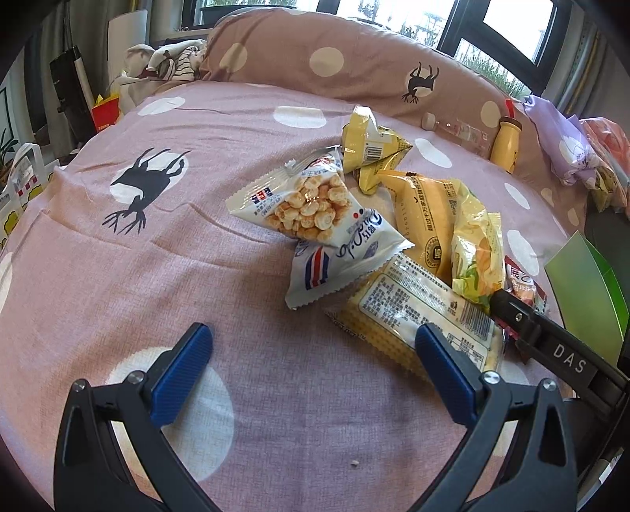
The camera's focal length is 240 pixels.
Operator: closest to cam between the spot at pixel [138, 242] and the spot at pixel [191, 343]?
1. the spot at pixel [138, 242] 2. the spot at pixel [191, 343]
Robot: 2.
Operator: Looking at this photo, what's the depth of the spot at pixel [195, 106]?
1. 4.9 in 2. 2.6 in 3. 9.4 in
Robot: 3.
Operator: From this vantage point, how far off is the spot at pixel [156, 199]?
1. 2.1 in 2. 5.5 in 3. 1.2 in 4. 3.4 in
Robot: 2.
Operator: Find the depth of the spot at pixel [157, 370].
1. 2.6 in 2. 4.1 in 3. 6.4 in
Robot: 1.
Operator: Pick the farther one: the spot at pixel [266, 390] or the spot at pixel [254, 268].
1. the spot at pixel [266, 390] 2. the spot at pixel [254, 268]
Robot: 2.
